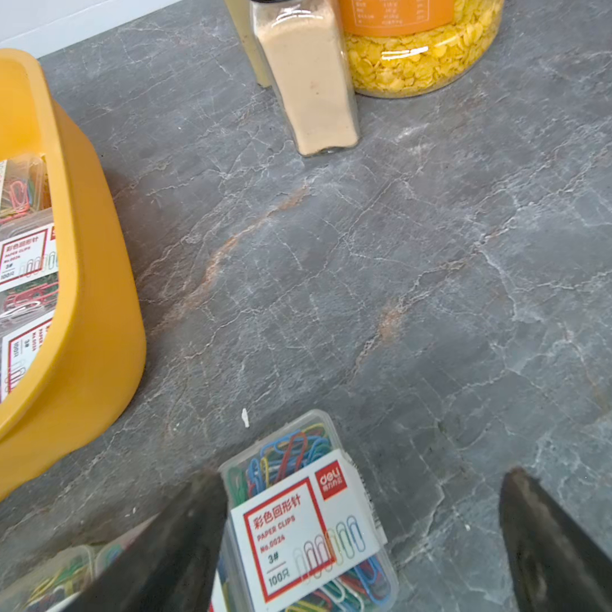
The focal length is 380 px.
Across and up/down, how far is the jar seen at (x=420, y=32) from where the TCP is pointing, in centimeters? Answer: 3 cm to the right, 11 cm up
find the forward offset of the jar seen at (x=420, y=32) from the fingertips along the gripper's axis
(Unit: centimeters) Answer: 19 cm
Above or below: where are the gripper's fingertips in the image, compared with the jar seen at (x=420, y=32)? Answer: below
